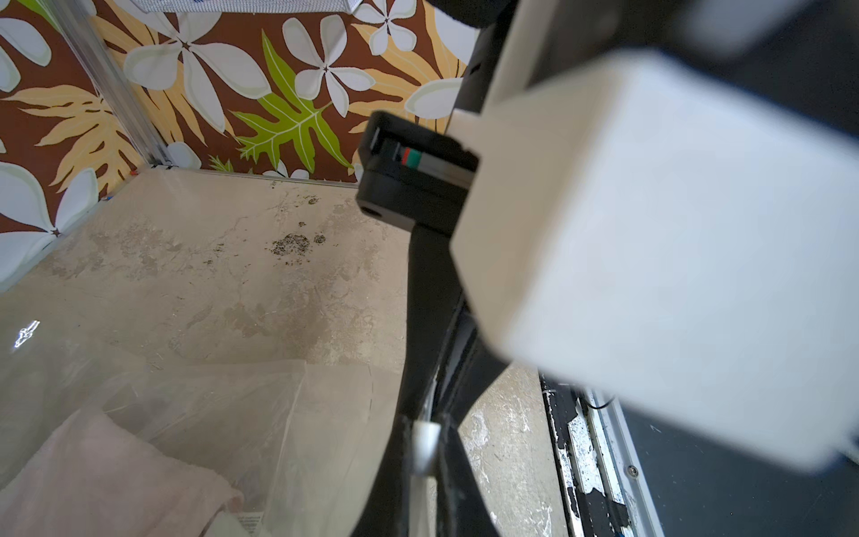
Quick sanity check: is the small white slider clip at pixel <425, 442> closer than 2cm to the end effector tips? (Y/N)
Y

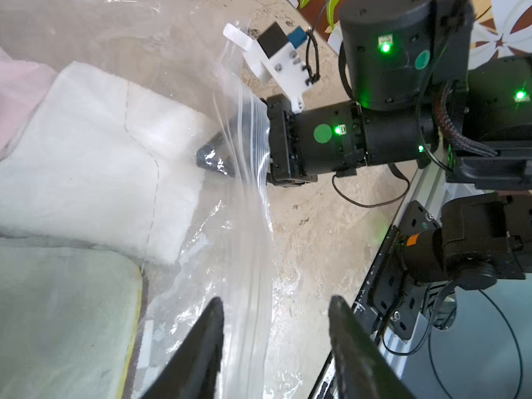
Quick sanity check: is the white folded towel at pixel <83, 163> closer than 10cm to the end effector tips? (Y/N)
N

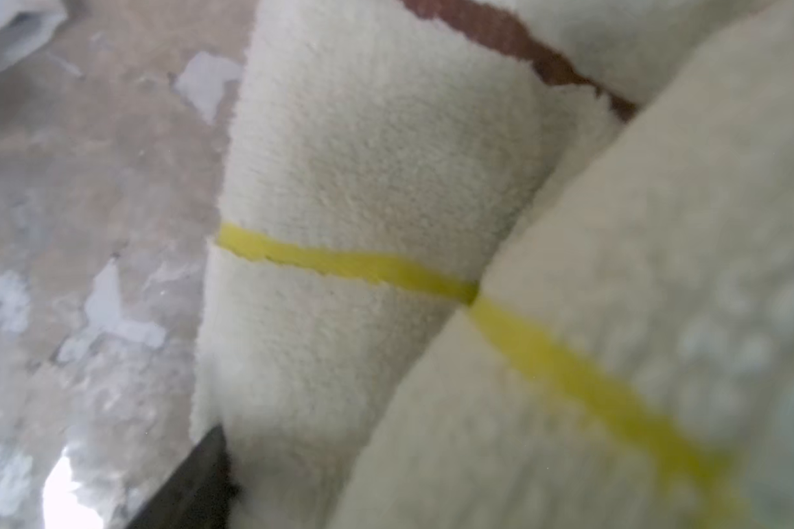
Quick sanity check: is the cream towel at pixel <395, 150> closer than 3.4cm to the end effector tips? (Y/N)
N

